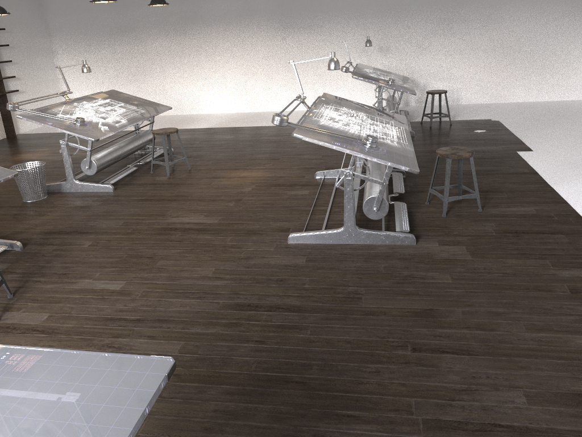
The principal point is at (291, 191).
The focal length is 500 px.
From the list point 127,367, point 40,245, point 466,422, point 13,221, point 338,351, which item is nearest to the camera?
point 127,367

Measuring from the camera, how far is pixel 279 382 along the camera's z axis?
7.95 feet

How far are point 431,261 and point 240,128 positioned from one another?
561cm

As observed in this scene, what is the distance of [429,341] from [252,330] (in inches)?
38.2

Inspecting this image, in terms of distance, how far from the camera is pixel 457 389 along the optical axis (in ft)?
7.56

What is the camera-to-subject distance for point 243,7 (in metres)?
9.60

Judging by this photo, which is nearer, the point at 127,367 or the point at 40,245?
the point at 127,367

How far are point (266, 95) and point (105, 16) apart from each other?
3.60 m

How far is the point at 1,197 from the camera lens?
5644 millimetres

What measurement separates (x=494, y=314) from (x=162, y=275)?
220 centimetres

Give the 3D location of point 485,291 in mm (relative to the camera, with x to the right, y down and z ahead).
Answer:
(1192, 610, 3091)

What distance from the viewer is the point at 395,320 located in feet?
9.38

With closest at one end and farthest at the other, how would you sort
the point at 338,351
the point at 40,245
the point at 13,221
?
the point at 338,351
the point at 40,245
the point at 13,221

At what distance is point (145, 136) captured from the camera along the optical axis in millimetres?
6810

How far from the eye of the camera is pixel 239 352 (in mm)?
2666

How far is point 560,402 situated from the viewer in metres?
2.19

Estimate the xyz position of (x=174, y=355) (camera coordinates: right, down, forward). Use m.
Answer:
(-0.62, 0.87, 2.68)

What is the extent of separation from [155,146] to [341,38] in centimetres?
431

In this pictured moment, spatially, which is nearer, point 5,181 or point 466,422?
point 466,422

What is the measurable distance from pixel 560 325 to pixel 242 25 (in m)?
8.37

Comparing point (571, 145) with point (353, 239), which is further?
point (571, 145)

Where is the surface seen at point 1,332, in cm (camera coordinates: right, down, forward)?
(-173, 84, 300)

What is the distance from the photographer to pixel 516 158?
5.80 m
